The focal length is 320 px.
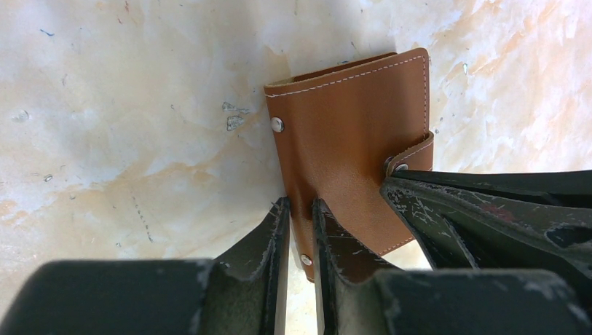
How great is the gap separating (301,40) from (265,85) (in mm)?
25

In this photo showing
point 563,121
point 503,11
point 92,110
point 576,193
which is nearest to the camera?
point 576,193

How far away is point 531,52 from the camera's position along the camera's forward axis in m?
0.203

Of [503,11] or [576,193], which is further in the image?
[503,11]

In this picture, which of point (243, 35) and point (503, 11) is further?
point (503, 11)

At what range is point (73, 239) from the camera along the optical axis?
119mm

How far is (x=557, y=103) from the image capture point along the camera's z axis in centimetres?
23.5

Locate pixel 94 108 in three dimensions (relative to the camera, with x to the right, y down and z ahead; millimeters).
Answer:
(-70, -20, 109)

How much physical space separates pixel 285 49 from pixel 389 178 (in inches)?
2.93

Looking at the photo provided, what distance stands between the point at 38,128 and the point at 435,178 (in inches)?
5.74

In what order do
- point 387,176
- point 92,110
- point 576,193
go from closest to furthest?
point 576,193
point 92,110
point 387,176

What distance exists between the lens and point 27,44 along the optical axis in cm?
9.7

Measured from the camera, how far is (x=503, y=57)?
192 millimetres

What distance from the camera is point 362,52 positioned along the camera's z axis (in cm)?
14.8

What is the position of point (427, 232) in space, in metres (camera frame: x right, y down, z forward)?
(0.056, 0.028, 0.132)

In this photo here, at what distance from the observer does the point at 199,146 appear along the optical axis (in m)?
0.129

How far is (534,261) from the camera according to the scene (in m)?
0.086

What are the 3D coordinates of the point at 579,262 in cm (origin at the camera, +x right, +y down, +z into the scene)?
(6.6, 2.2, 7.2)

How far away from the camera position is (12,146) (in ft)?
0.338

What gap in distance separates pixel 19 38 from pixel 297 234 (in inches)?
5.00

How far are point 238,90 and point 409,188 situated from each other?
8.1 cm

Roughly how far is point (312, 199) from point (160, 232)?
0.220 feet
